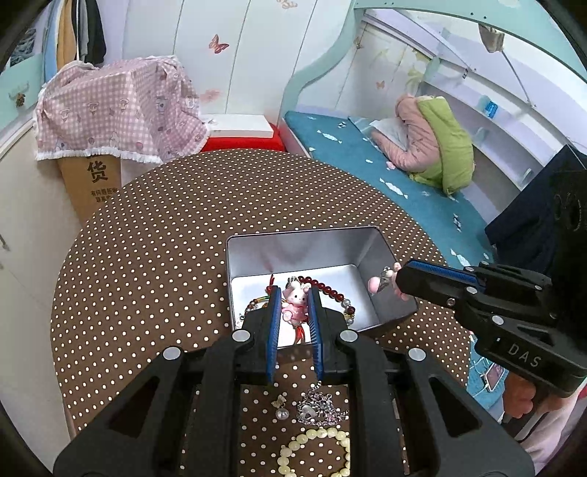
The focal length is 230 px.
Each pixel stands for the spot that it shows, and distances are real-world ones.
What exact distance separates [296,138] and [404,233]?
3.443 ft

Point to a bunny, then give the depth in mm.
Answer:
[293, 302], 127 mm

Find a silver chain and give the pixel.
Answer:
(319, 407)

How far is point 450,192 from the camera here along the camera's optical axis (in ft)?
3.839

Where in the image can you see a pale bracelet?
(316, 451)

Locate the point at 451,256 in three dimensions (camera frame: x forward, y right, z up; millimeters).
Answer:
(807, 688, -87)

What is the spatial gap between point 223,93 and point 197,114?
303 mm

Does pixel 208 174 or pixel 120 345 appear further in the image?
pixel 208 174

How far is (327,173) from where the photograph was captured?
1.359ft

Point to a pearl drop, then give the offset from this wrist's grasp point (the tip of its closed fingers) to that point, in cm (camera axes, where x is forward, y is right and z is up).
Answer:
[281, 412], offset (1.4, -1.0, -11.1)

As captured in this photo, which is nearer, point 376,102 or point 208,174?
point 208,174

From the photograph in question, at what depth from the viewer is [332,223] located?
0.322m

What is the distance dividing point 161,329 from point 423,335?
0.956 feet

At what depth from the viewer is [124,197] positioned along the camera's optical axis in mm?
260

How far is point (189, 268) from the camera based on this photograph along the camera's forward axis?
0.728 feet

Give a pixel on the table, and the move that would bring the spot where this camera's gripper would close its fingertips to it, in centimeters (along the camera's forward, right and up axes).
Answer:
(164, 239), offset (10.6, -15.2, 3.2)

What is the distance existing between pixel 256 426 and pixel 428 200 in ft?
4.215

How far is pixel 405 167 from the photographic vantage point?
46.62 inches

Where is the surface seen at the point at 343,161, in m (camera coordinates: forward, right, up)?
(1.094, 0.255, 0.383)

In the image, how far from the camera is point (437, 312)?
0.829ft

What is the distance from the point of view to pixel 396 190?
41.30 inches

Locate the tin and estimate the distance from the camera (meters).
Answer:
(301, 235), 0.194 meters

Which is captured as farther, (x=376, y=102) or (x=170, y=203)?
(x=376, y=102)
